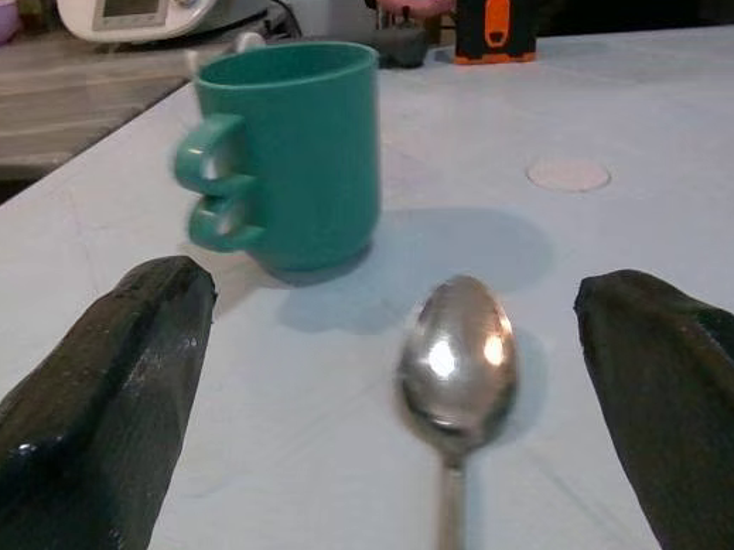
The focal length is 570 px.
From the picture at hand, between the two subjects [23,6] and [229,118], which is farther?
[23,6]

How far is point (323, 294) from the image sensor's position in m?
0.262

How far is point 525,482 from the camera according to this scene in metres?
0.176

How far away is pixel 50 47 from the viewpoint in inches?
34.65

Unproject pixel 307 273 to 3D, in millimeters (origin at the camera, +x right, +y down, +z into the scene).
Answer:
(-29, -1, 277)

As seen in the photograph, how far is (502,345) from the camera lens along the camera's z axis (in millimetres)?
198

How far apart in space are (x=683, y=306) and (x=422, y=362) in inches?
4.85

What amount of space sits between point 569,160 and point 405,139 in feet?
0.375

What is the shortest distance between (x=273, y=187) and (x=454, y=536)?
0.144m

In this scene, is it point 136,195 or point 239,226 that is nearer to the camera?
point 239,226

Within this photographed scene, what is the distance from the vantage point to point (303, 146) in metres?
0.227

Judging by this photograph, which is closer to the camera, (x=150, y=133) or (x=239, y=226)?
(x=239, y=226)

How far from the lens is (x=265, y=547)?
0.535 ft

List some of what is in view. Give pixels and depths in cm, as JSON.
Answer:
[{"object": "spoon", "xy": [456, 359], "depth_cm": 19.7}]

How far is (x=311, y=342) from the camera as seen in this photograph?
0.770ft

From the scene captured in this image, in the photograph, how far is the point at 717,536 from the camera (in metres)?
0.070

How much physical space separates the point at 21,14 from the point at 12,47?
0.396ft

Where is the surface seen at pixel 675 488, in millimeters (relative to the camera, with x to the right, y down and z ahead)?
(40, 28, 78)
